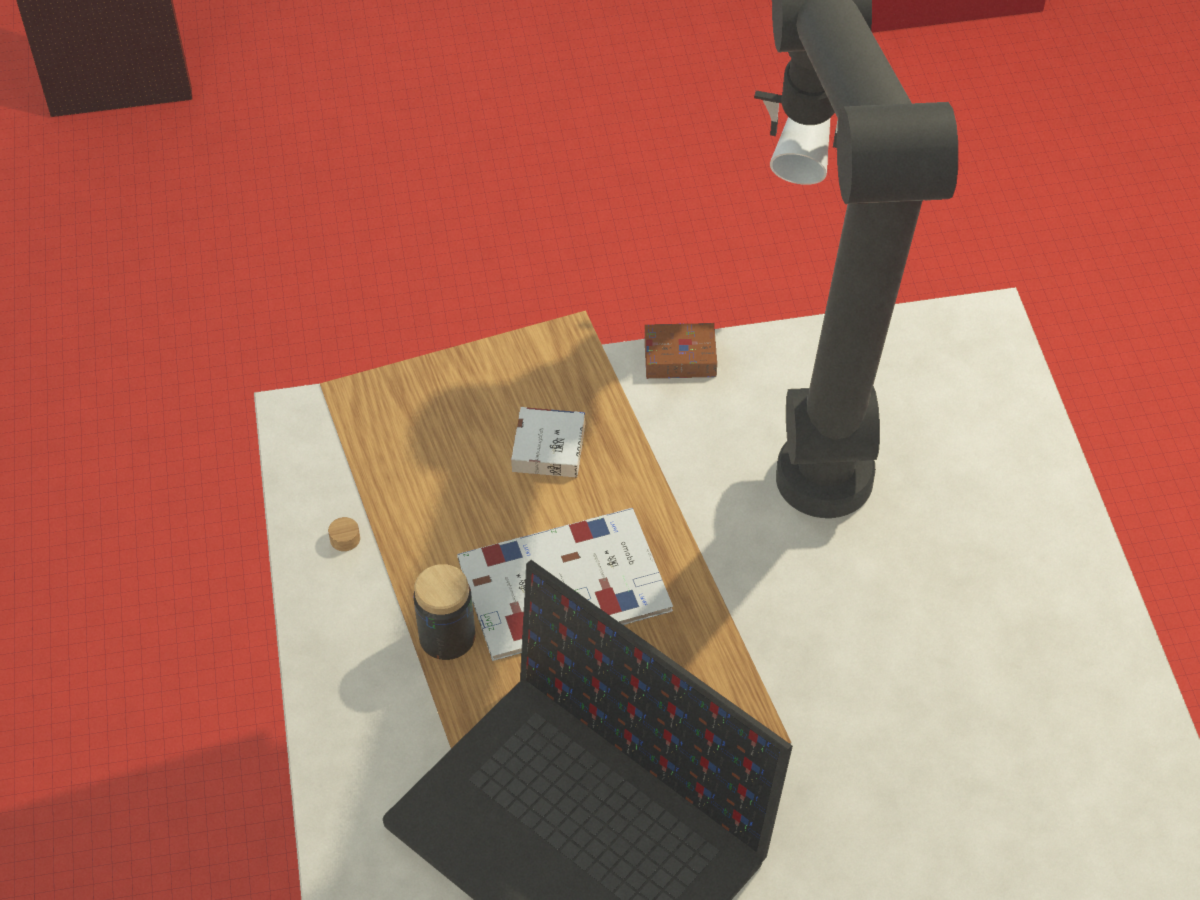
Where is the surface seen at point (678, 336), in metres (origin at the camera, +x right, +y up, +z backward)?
(0.100, 0.145, -2.597)

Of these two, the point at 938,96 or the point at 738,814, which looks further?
the point at 938,96

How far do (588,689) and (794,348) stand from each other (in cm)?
62.7

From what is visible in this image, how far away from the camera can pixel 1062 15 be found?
163.63 inches

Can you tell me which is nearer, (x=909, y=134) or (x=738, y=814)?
(x=909, y=134)

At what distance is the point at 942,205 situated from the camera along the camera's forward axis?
382.8cm

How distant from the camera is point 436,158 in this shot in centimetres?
391.2

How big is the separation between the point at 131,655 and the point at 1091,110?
211.8 cm

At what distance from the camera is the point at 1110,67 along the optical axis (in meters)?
4.060

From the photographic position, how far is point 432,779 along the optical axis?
7.306 ft

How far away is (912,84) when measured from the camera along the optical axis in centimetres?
403.2

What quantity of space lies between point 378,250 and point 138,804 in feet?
3.866

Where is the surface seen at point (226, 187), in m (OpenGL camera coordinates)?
(-0.712, 0.500, -3.866)

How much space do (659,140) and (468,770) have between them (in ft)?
6.467

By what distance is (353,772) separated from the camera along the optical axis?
224.8cm

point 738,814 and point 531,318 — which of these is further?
point 531,318

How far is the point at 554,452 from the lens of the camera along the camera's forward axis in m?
2.485
